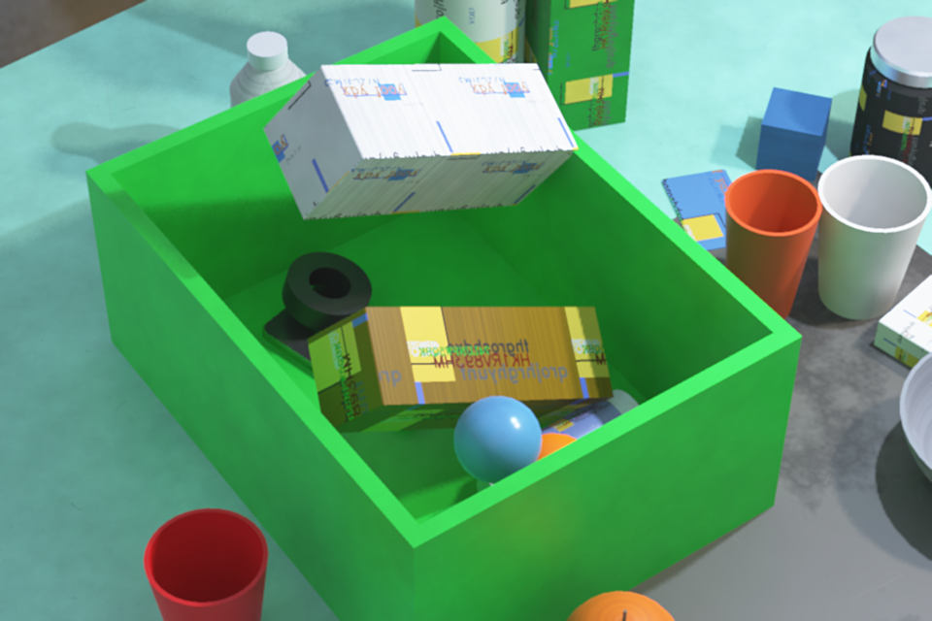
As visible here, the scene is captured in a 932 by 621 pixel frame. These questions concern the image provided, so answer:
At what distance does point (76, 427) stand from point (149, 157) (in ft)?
0.673

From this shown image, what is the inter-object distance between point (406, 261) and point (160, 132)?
254mm

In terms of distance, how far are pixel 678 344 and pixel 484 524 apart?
0.874ft

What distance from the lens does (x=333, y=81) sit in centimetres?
143.5

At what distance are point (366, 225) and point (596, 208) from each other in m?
0.240

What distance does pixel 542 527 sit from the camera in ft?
4.528

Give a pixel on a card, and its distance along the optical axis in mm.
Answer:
[701, 205], 1763 mm

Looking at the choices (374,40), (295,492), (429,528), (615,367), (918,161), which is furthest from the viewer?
(374,40)

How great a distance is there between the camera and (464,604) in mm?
1380

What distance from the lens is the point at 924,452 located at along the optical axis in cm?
156.0

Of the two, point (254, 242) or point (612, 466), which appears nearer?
point (612, 466)

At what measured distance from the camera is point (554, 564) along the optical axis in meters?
1.417

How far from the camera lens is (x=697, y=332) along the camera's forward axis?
4.963ft

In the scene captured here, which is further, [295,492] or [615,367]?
[615,367]

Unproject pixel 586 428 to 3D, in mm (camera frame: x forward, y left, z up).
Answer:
(1530, -83, -81)

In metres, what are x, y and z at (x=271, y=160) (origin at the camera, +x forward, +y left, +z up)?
(1.621, 0.141, 0.109)

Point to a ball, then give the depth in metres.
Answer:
(497,439), 1.414 metres

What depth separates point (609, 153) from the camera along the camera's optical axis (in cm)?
180.7

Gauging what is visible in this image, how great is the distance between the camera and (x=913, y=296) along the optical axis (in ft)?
5.438
